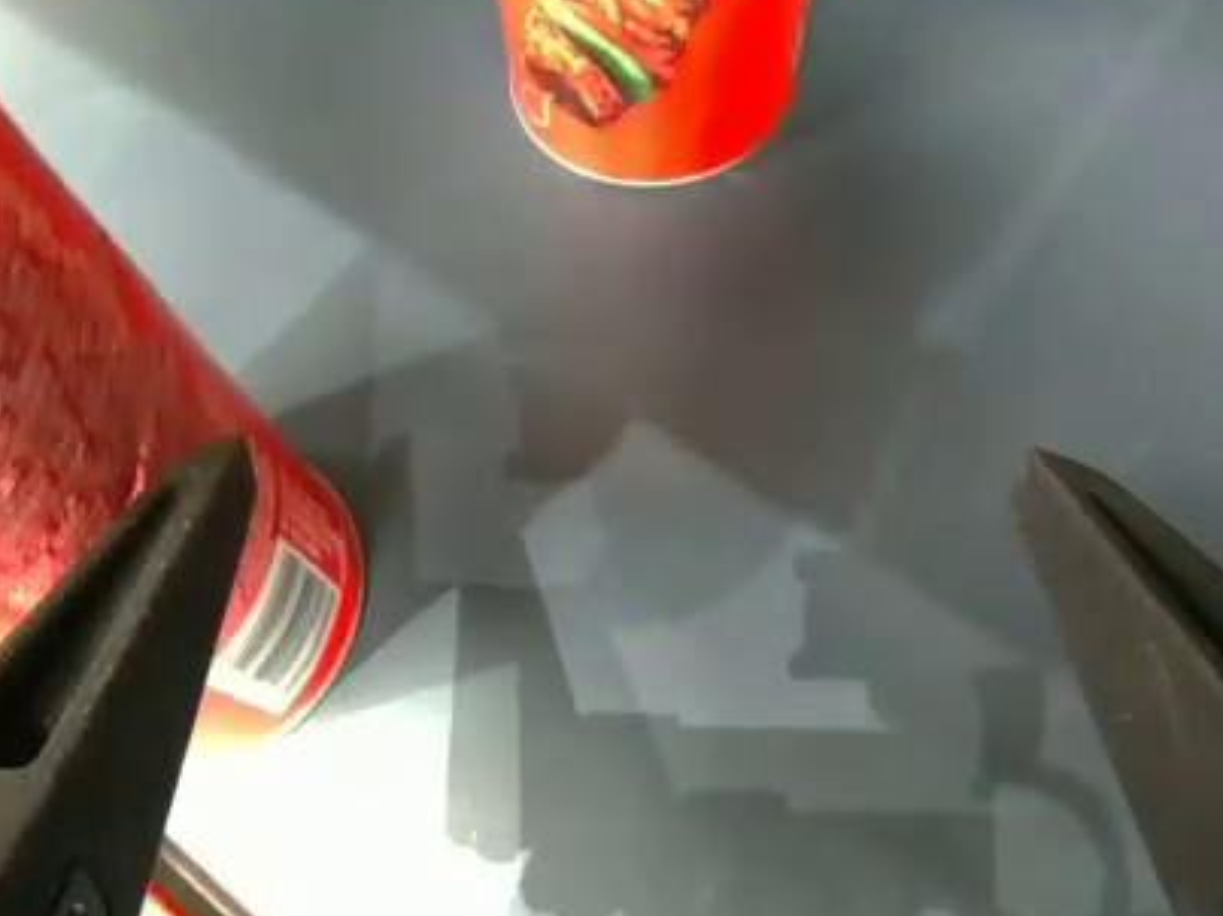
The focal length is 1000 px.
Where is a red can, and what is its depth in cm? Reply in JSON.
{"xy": [650, 37], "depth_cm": 21.5}
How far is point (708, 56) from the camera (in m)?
0.22
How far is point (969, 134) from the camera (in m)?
0.26
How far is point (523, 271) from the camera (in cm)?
25.3
